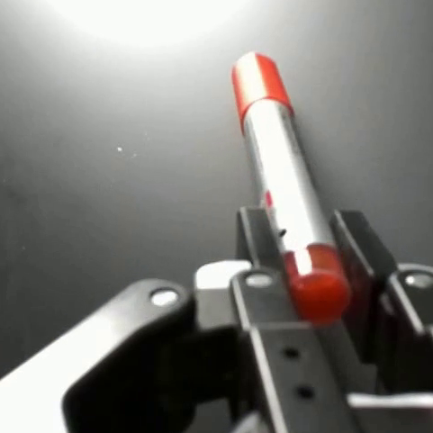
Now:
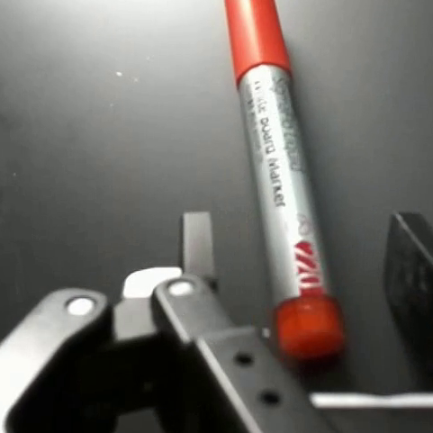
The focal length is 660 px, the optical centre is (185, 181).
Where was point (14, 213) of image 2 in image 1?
[24, 286]
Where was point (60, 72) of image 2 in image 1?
[67, 148]
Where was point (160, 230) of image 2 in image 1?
hidden
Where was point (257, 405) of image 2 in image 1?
on the gripper
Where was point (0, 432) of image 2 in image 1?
on the gripper
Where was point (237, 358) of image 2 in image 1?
on the gripper
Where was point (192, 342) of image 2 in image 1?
on the gripper
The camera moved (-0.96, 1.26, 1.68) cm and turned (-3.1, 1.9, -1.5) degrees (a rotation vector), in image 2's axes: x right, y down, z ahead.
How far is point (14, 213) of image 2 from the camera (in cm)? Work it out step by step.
Match in image 1: (24, 286)
Lens distortion: small
Corrected for the turn = (24, 286) rotated by (3.1, -1.9, 1.5) degrees = (0, 246)
Disparity in y = 246 - 213 = 33 px
Pixels from centre = 246 - 181 = 65 px
Depth = (focal length * move down - pixels from centre * move ahead) / disparity = (660 * 1.26 - 65 * 1.68) / 33 = (831.6 - 109.2) / 33 = 722.4 / 33 = 21.9 cm
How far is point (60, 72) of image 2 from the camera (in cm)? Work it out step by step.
Match in image 1: (67, 148)
Lens distortion: small
Corrected for the turn = (67, 148) rotated by (3.1, -1.9, 1.5) degrees = (45, 108)
Disparity in y = 108 - 72 = 36 px
Pixels from centre = 108 - 181 = -73 px
Depth = (focal length * move down - pixels from centre * move ahead) / disparity = (660 * 1.26 - (-73) * 1.68) / 36 = (831.6 - (-122.64)) / 36 = 954.24 / 36 = 26.5 cm
